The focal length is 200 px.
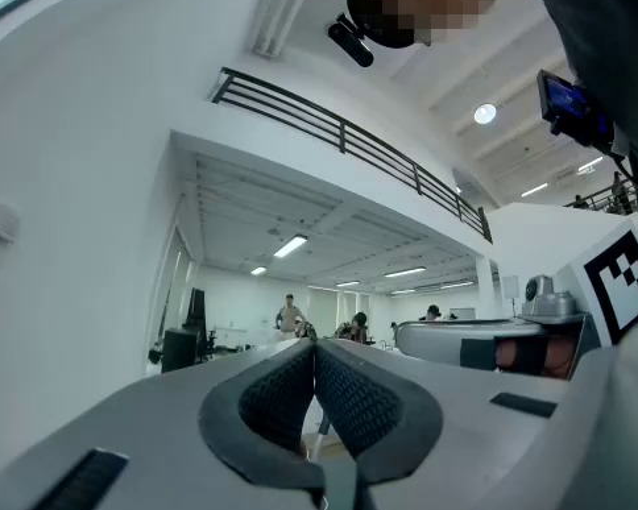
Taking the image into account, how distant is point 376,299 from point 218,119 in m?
6.225

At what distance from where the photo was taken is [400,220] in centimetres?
243.3

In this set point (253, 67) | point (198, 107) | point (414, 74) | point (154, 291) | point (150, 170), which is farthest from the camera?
point (414, 74)

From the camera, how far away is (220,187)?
2.334 m

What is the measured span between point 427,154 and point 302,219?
3305mm

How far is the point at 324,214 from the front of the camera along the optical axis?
2.884 meters

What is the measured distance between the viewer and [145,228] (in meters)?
1.299

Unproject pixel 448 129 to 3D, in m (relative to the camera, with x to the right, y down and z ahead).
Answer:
(3.478, -3.271, 4.225)

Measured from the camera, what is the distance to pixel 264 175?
211.7cm

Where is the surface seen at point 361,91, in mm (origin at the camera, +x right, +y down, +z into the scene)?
(807, -2960, 2955)

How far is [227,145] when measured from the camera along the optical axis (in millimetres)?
1376

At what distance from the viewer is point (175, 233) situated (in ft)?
9.732

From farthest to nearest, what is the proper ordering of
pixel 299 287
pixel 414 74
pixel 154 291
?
pixel 299 287 > pixel 414 74 > pixel 154 291

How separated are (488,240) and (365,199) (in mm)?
4456

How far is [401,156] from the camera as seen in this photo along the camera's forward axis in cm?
292.8

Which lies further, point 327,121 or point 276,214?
point 276,214

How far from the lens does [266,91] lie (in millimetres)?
1966

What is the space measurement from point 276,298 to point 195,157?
16.815 ft

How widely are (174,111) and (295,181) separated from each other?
1.198 meters

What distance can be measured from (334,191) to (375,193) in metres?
0.491

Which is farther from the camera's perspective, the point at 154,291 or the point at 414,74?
the point at 414,74

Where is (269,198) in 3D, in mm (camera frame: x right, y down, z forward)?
(-659, -758, 2551)

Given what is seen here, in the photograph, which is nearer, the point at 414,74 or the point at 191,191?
the point at 191,191
